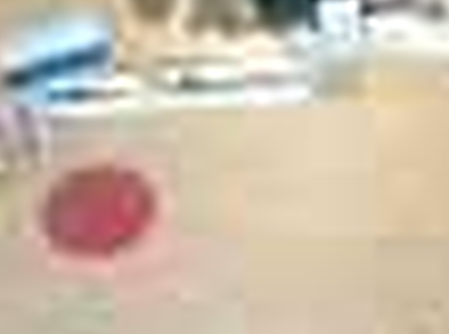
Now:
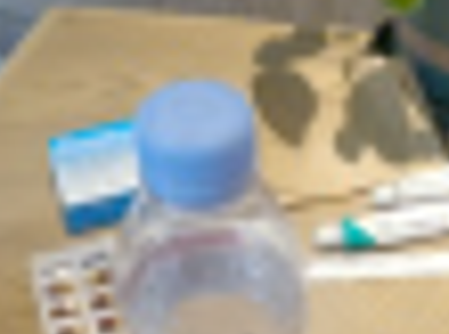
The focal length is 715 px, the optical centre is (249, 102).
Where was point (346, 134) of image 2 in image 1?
[194, 17]
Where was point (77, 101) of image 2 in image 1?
[14, 9]
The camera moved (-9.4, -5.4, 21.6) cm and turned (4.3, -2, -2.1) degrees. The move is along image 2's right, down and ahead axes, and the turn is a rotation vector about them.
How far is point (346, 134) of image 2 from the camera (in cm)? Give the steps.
Match in image 1: (194, 17)
Lens distortion: small
Corrected for the turn = (194, 17) rotated by (-4.3, 2, 2.1) degrees = (221, 70)
Shift in x = 221 - 346 = -125 px
Pixels from centre = 221 - 249 = -28 px
Depth = (focal length · move right - pixels from centre · move ahead) / shift = (715 · (-9.4) - (-28) · 21.6) / (-125) = (-6721 - (-604.8)) / (-125) = -6116.2 / (-125) = 48.9 cm
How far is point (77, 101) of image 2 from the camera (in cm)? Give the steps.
Match in image 1: (14, 9)
Lens distortion: too large to triangulate
Estimated depth ≈ 55.2 cm
